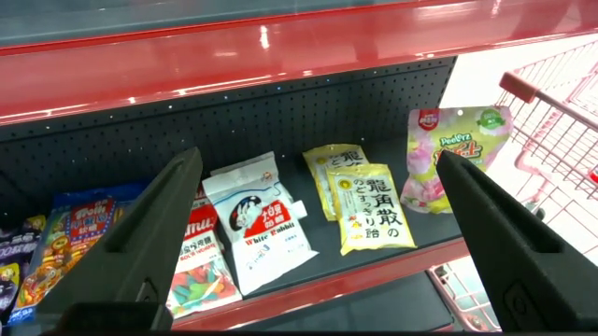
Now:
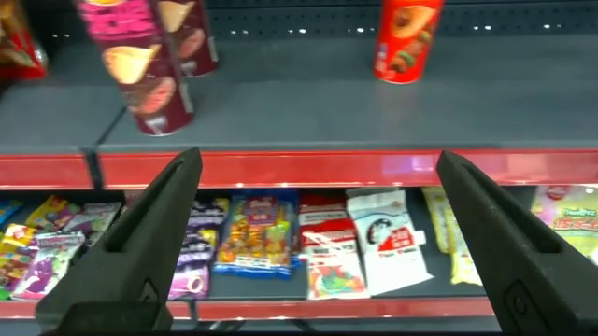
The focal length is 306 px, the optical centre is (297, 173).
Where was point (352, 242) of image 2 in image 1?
[210, 233]
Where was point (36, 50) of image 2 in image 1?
out of view
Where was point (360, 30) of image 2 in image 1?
out of view
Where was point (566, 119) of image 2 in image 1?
out of view
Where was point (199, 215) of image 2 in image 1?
[2, 246]
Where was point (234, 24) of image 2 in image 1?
out of view
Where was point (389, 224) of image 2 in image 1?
[257, 201]
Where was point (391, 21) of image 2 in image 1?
out of view
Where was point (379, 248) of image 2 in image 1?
[247, 233]
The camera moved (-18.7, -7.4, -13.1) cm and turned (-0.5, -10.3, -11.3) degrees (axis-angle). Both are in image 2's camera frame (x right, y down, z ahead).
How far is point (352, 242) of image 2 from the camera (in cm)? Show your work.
In image 1: (210, 233)
Lens distortion: small
Without the rotation = (210, 233) rotated by (0.5, 10.3, 11.3) degrees = (258, 216)
Parallax in x = 258 - 352 = -94 px
Pixels from centre = 258 - 297 = -39 px
Depth = (focal length × move right - pixels from centre × move ahead) / parallax = (306 × (-18.7) - (-39) × (-13.1)) / (-94) = (-5722.2 - 510.9) / (-94) = -6233.1 / (-94) = 66.3 cm
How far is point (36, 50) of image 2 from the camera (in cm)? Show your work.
In image 1: out of view, so can't triangulate
Estimated depth ≈ 44.5 cm
